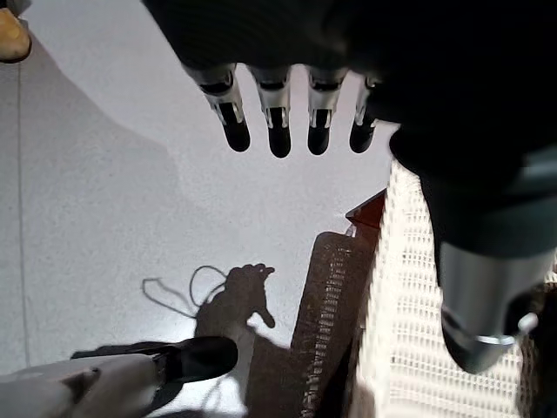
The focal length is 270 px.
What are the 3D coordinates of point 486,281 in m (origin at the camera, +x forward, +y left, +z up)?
(0.071, -0.053, -0.015)

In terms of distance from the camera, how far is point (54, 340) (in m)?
0.44

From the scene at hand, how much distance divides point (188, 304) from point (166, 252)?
4.25 inches

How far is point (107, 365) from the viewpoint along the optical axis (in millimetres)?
251

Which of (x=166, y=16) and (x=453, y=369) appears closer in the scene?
(x=166, y=16)

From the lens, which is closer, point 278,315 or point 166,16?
point 166,16

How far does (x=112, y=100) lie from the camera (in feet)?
2.10

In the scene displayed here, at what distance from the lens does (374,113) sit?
67mm

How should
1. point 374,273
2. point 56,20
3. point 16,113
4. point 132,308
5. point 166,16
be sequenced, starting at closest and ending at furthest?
1. point 166,16
2. point 374,273
3. point 132,308
4. point 16,113
5. point 56,20

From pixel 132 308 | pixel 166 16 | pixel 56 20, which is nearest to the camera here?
pixel 166 16

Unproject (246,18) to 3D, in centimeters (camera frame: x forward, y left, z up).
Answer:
(6.6, 0.9, 4.9)

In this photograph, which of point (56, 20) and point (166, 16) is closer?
point (166, 16)

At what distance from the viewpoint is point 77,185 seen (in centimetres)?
54.4

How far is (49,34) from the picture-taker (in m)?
0.69

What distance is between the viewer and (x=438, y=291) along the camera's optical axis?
0.29 m

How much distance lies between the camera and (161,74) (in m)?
0.70

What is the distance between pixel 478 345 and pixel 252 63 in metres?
0.11

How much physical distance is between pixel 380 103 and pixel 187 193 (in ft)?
1.87

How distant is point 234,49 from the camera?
2.92 inches

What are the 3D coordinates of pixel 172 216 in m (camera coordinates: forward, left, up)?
(0.556, 0.228, 0.017)

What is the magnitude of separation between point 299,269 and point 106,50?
2.424ft

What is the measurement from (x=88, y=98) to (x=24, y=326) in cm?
49.5
